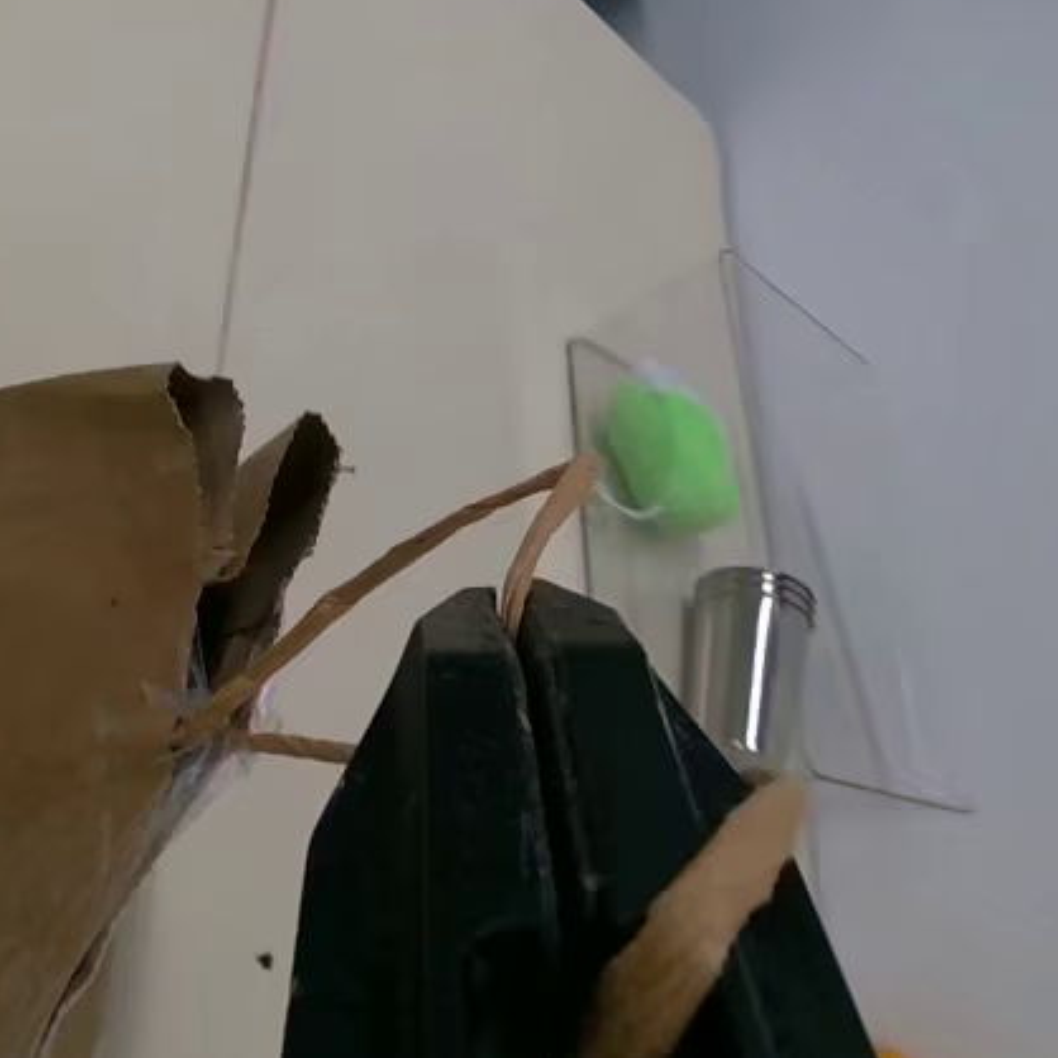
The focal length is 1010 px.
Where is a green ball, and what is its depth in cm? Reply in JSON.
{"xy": [664, 444], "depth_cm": 47.5}
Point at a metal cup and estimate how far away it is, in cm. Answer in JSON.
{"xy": [750, 626], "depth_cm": 47.1}
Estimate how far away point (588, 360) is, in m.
0.512
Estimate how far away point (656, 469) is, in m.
0.467
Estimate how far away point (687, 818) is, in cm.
6.3
